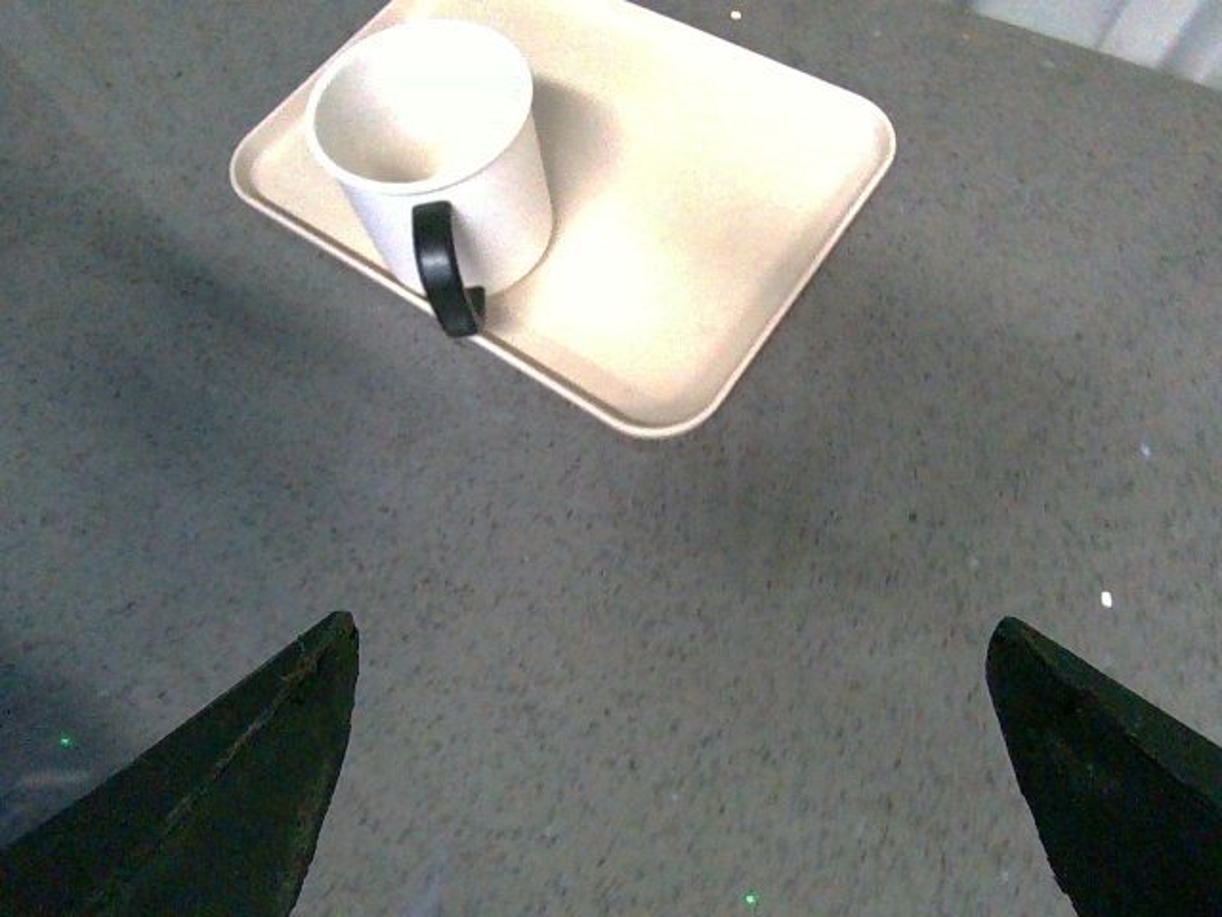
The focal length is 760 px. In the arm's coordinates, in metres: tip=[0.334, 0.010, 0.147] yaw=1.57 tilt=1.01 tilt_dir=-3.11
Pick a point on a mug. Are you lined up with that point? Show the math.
Mug: at (417, 115)
Spot straight below the gripper: (653, 783)
Gap right in the image ≈ -0.104 m
Gap up in the image ≈ 0.269 m
Image right, in the arm's axes = (cos(yaw), sin(yaw)) = (cos(1.57), sin(1.57)) = (0.001, 1.000)
Image up, in the arm's axes = (-sin(yaw), cos(yaw)) = (-1.000, 0.001)
Move = gap right × image right + gap up × image up = -0.104 × (0.001, 1.000) + 0.269 × (-1.000, 0.001) = (-0.269, -0.104) m
Goal = tip + move = (0.334, 0.010) + (-0.269, -0.104) = (0.065, -0.094) m
Distance to move = √((-0.269)² + (-0.104)²) = 0.288 m
Lined up (within 0.02 m)? 0.288 ≥ 0.02, so no
